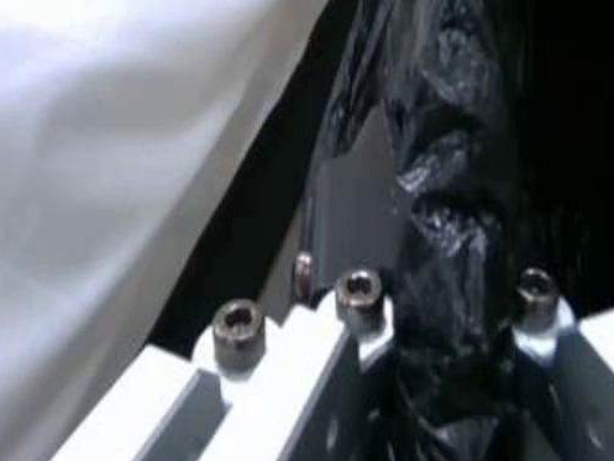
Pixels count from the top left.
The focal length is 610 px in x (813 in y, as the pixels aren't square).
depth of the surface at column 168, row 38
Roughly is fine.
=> Looks like 28 cm.
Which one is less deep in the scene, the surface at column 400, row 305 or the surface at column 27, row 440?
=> The surface at column 400, row 305 is closer to the camera.
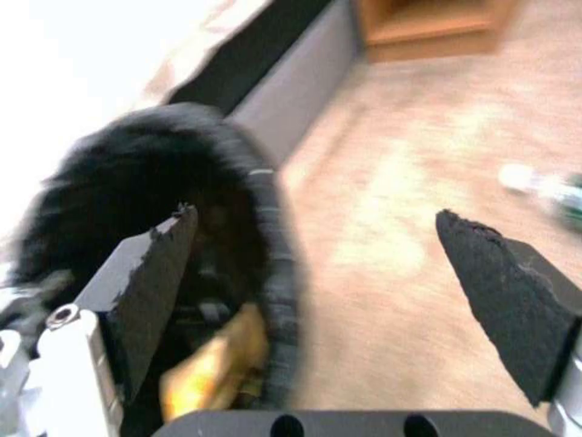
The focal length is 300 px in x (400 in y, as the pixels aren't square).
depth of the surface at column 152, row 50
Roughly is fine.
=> Looks like 55 cm.
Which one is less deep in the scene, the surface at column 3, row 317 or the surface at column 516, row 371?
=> The surface at column 516, row 371 is closer to the camera.
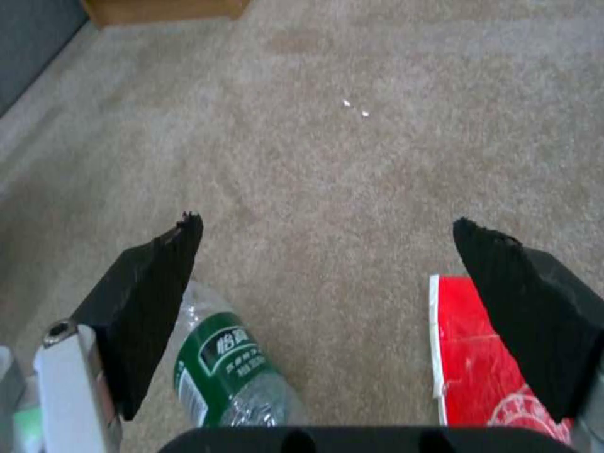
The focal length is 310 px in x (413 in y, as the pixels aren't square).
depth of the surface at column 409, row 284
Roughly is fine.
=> Looks like 25 cm.
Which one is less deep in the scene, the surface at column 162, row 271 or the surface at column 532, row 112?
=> The surface at column 162, row 271 is closer to the camera.
